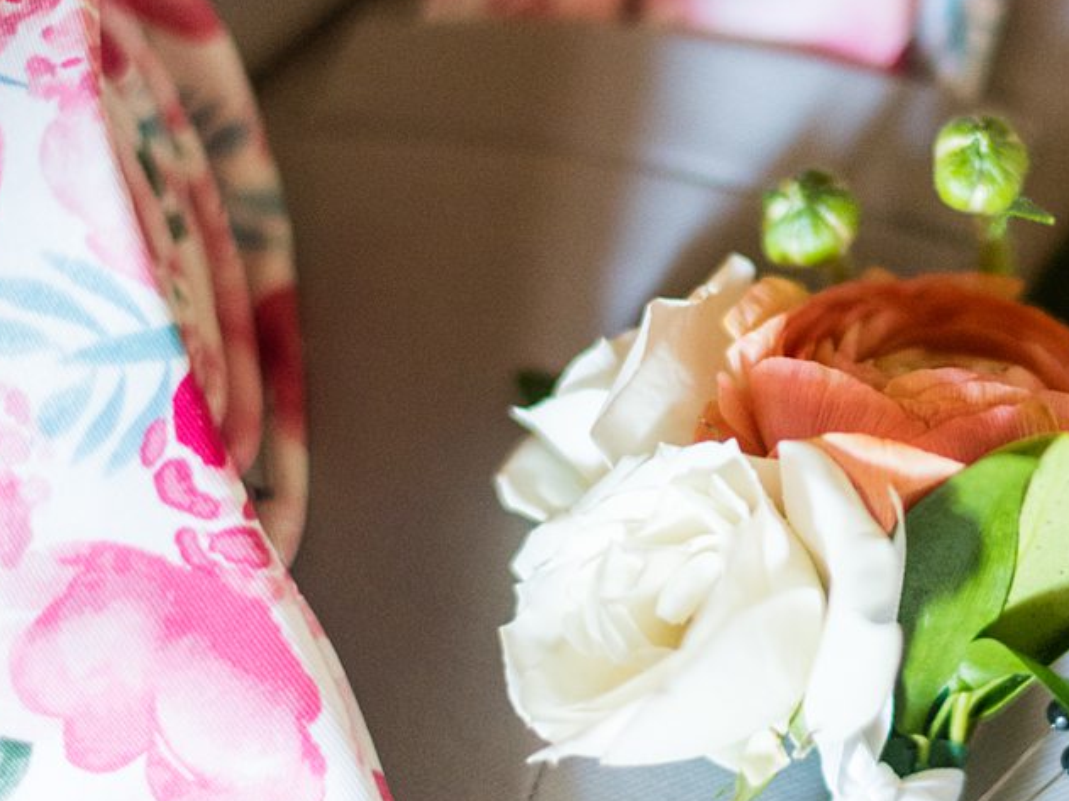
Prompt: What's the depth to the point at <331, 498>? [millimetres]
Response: 330 millimetres.

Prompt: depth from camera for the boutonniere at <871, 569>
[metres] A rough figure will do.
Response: About 0.25 metres.

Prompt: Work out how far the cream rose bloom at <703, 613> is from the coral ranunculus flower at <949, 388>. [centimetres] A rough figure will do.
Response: They're about 4 centimetres apart.

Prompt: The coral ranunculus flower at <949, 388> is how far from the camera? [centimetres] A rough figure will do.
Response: Looks like 27 centimetres.

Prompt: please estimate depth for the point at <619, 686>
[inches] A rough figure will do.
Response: Estimated at 10 inches.

